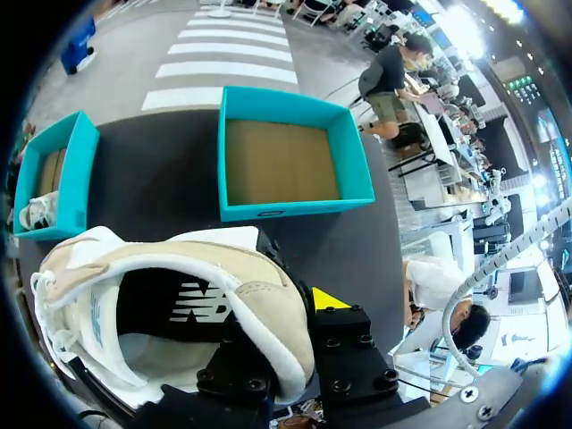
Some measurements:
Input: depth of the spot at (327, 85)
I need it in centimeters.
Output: The depth is 182.8 centimeters.
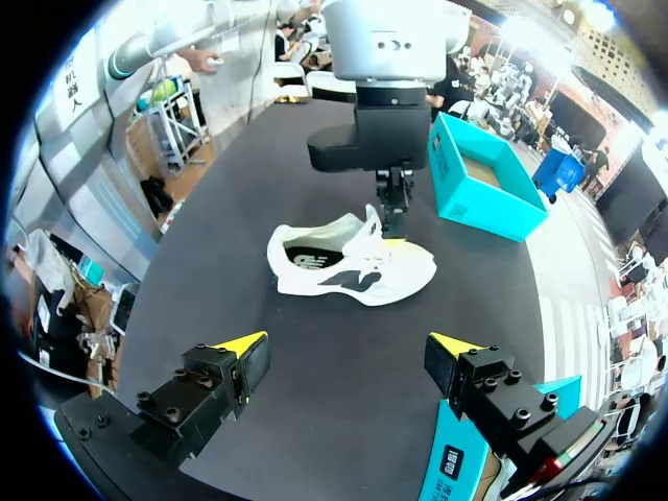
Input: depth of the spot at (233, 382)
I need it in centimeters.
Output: The depth is 6.8 centimeters.
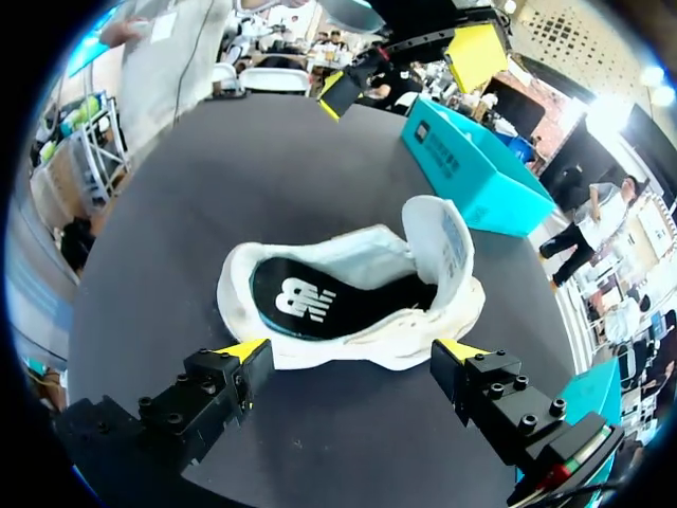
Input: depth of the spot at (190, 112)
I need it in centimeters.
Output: The depth is 41.4 centimeters.
